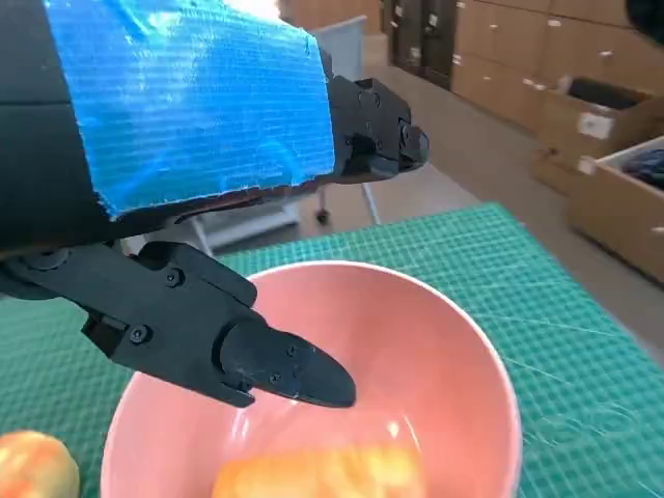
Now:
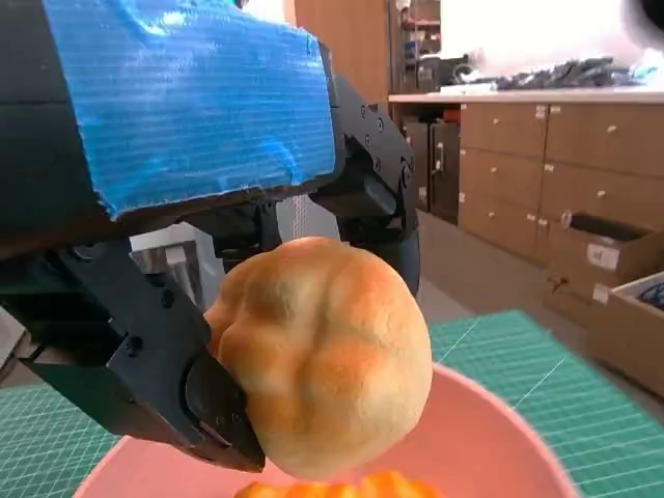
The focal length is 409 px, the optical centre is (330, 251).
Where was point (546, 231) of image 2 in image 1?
[541, 99]
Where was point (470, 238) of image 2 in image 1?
[463, 105]
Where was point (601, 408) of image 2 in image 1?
[555, 295]
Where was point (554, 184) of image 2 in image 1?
[556, 43]
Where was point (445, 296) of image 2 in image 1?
[434, 169]
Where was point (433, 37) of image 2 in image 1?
out of view
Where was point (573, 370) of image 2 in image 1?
[536, 262]
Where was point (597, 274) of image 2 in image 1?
[586, 144]
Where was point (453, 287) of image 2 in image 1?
[443, 160]
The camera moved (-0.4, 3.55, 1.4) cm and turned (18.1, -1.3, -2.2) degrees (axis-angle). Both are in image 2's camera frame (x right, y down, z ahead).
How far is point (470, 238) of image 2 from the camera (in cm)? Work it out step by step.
In image 1: (463, 105)
Lens distortion: small
With the camera's turn undone = (463, 105) rotated by (-18.1, 1.3, 2.2) degrees = (468, 244)
Parallax in y = 244 - 238 = 6 px, too small to triangulate
Estimated depth ≈ 264.3 cm
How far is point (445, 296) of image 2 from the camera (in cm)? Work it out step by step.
In image 1: (434, 169)
Lens distortion: small
With the camera's turn undone = (434, 169) rotated by (-18.1, 1.3, 2.2) degrees = (443, 304)
Parallax in y = 304 - 296 = 8 px, too small to triangulate
Estimated depth ≈ 195.6 cm
